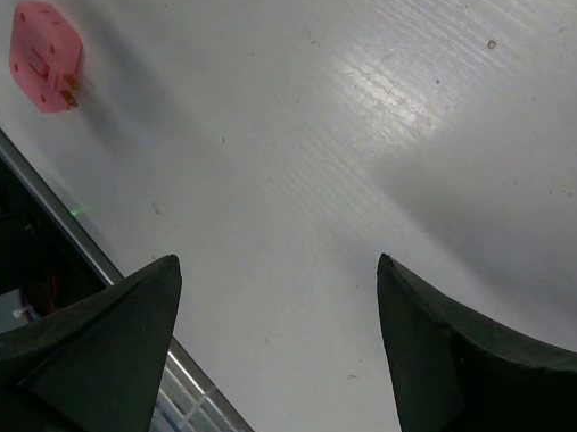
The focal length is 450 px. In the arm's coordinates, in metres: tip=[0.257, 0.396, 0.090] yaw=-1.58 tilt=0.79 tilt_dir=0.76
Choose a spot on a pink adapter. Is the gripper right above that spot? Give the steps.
Pink adapter: at (47, 47)
Where the gripper would land: (376, 205)
Error right in the image ≈ -0.229 m
Error up in the image ≈ 0.071 m
Image right, in the arm's axes = (cos(yaw), sin(yaw)) = (cos(-1.58), sin(-1.58)) = (-0.009, -1.000)
Image up, in the arm's axes = (-sin(yaw), cos(yaw)) = (1.000, -0.009)
Move = error right × image right + error up × image up = -0.229 × (-0.009, -1.000) + 0.071 × (1.000, -0.009) = (0.073, 0.228) m
Target = tip + move = (0.257, 0.396) + (0.073, 0.228) = (0.330, 0.624) m
Length of the move = √(0.073² + 0.228²) = 0.239 m
Lined up (within 0.02 m)? 0.239 ≥ 0.02, so no
